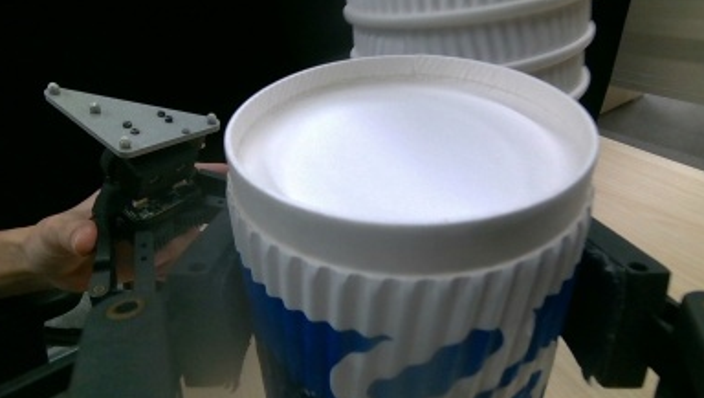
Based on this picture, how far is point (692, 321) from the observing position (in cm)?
6.2

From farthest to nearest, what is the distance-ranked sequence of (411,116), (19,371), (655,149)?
1. (655,149)
2. (19,371)
3. (411,116)

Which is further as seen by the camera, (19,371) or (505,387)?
(19,371)

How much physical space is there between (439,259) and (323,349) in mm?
23

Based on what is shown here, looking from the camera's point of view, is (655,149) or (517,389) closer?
(517,389)

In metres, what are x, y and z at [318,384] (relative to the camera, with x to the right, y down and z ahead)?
(-0.005, 0.030, 0.065)

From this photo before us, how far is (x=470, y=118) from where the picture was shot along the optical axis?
3.08 inches

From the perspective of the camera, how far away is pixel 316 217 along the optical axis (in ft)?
0.170

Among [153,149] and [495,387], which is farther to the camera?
[153,149]

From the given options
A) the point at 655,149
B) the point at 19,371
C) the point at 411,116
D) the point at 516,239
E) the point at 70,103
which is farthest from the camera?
the point at 655,149

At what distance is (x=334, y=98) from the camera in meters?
0.086

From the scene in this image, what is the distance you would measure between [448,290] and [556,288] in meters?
0.021

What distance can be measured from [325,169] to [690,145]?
206.3 cm

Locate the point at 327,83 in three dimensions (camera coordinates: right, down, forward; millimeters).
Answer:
(-5, -26, 88)

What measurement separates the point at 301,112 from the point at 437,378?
0.180ft

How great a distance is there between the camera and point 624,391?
25.6cm

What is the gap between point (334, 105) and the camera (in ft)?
0.275

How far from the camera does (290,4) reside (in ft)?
3.373

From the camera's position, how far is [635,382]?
0.075m

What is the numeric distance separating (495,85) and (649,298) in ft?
0.163

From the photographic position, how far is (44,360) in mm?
419

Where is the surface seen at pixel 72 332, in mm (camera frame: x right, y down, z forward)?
(-823, 395, 1188)

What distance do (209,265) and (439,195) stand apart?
4.3 cm
